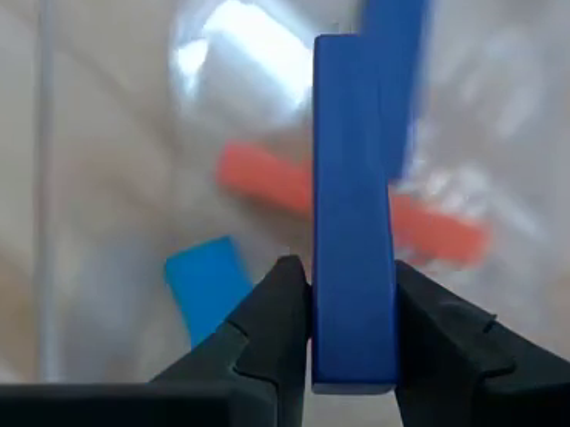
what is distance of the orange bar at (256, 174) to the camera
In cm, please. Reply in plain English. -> The range from the camera to the orange bar at (256, 174) is 17.6 cm.
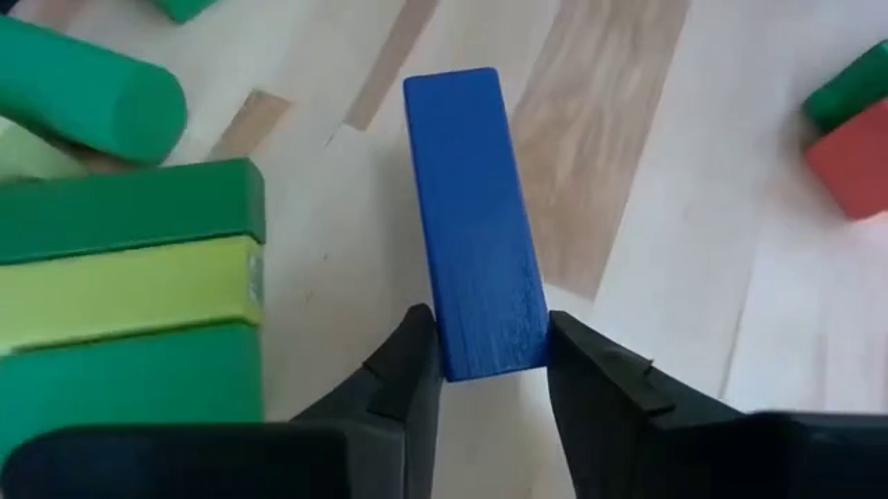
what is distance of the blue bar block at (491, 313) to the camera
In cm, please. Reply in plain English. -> The range from the camera to the blue bar block at (491, 313) is 10.0 cm.
